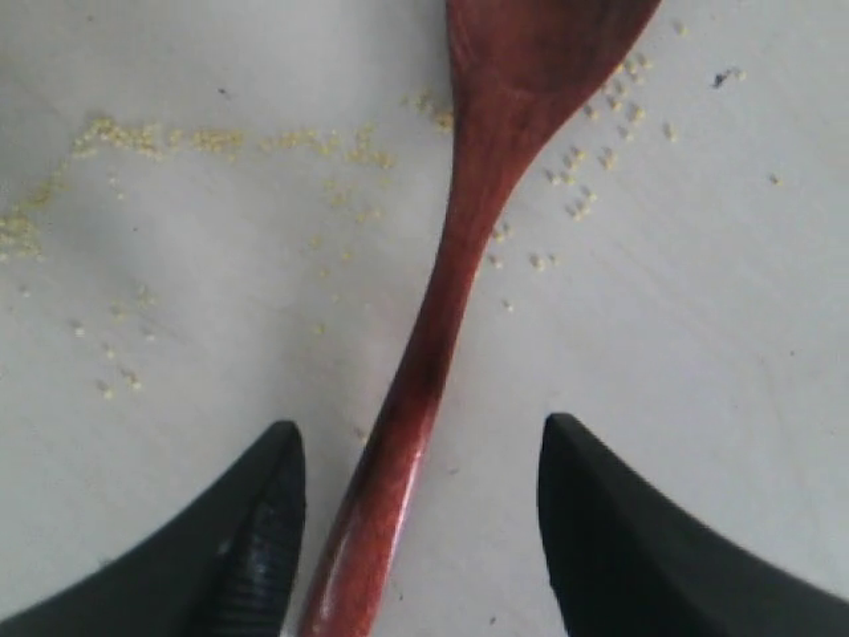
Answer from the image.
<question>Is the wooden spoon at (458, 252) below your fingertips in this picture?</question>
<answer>No.</answer>
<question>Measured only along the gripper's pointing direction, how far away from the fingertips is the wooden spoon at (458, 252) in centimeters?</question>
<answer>2.9cm.</answer>
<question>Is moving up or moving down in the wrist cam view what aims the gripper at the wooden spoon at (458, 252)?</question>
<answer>Up.</answer>
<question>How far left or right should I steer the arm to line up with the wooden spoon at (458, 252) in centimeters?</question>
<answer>Right by 0.9cm.</answer>
